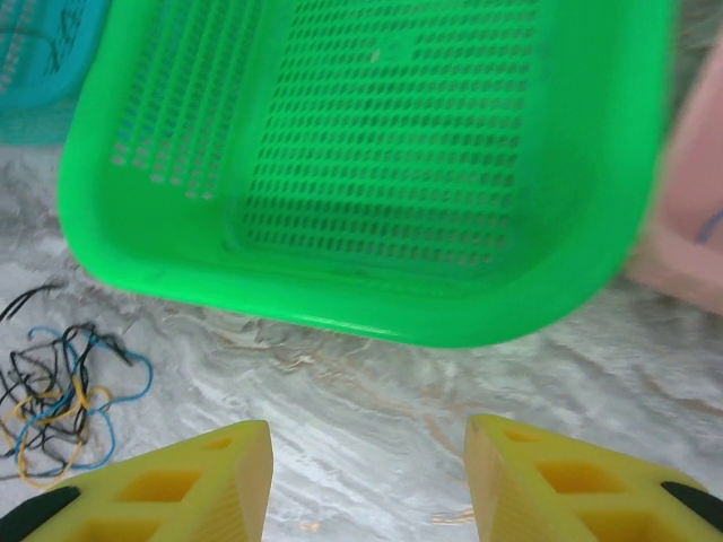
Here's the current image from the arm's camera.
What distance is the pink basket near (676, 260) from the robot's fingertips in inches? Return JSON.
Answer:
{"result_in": 4.6}
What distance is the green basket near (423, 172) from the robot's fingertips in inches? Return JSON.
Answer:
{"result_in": 7.7}
